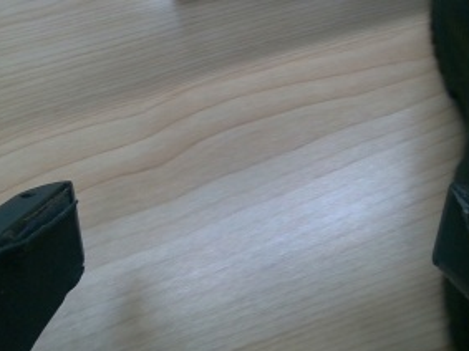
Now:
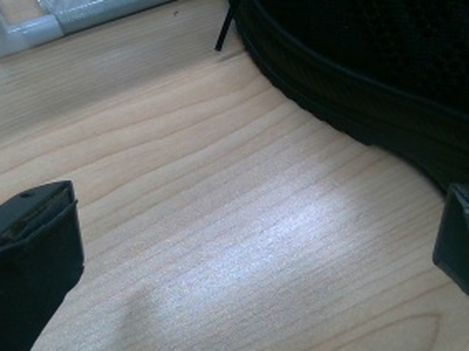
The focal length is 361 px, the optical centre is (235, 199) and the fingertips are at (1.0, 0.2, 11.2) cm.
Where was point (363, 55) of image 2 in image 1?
out of view
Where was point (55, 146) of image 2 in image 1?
[249, 90]
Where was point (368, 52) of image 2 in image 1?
out of view
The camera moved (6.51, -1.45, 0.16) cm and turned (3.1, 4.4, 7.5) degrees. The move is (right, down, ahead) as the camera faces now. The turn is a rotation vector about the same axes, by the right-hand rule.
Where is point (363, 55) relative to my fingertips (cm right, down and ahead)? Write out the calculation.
In image 1: out of view, so can't triangulate
Estimated depth ~ 13.1 cm
Right of the camera = (x - centre x) * depth / focal length = (363 - 235) * 13.1 / 361 = 4.6 cm
Down from the camera = (y - centre y) * depth / focal length = (55 - 199) * 13.1 / 361 = -5.2 cm
From the fingertips = (right, down, depth) - fingertips = (4.6, -5.2, 13.1) - (1.0, 0.2, 11.2) = (3.6, -5.4, 1.9) cm
Between the fingers? no
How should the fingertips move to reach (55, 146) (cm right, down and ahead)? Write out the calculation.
In image 1: (249, 90)
Lens distortion: small
Without the rotation = (249, 90) rotated by (-3.1, -4.4, -7.5) degrees = (208, 112)
Disparity in x = 208 - 55 = 153 px
Pixels from centre = 208 - 235 = -27 px
Depth = (focal length * move right - pixels from centre * move ahead) / disparity = (361 * 6.51 - (-27) * 0.16) / 153 = (2350.11 - (-4.32)) / 153 = 2354.43 / 153 = 15.4 cm
Right of the camera = (x - centre x) * depth / focal length = (55 - 235) * 15.4 / 361 = -7.7 cm
Down from the camera = (y - centre y) * depth / focal length = (146 - 199) * 15.4 / 361 = -2.3 cm
From the fingertips = (right, down, depth) - fingertips = (-7.7, -2.3, 15.4) - (1.0, 0.2, 11.2) = (-8.7, -2.5, 4.2) cm
Between the fingers? no
